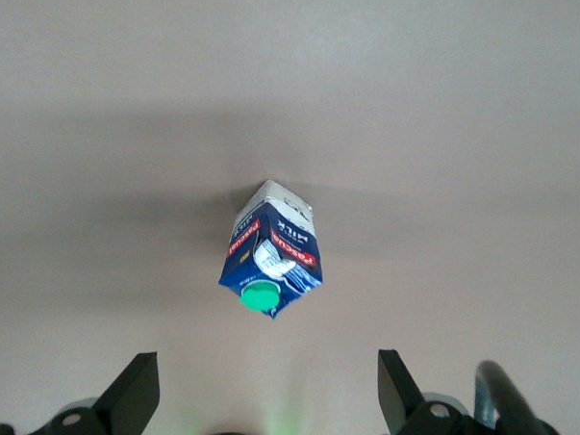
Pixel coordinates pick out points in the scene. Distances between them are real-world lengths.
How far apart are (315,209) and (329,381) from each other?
1.009 ft

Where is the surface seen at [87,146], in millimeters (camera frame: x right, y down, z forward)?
(-249, -87, 456)

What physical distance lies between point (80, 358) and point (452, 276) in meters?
0.583

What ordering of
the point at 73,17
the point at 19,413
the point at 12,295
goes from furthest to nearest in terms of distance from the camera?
the point at 19,413
the point at 12,295
the point at 73,17

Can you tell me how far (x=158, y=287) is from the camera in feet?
1.746

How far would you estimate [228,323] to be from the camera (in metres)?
0.562

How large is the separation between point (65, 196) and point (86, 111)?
116 mm

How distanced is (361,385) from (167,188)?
1.467 ft

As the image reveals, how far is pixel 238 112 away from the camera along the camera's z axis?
451 mm

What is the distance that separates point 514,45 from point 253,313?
1.602 feet

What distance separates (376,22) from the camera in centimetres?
42.2

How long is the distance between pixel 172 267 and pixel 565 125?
0.557 m

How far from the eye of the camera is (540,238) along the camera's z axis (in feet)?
1.760

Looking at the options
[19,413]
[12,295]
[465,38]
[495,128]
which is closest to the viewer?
[465,38]

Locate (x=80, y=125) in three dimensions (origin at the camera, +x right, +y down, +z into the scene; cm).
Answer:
(-25.2, -11.0, 44.7)

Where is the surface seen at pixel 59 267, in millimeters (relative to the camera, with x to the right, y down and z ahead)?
(-319, 69, 513)

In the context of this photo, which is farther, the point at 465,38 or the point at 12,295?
the point at 12,295

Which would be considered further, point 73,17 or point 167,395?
point 167,395

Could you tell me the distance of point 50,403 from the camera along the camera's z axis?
601 millimetres

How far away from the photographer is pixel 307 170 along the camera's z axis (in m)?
0.482

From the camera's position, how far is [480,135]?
1.562 ft

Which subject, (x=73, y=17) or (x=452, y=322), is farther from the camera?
(x=452, y=322)

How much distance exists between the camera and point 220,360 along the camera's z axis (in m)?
0.587
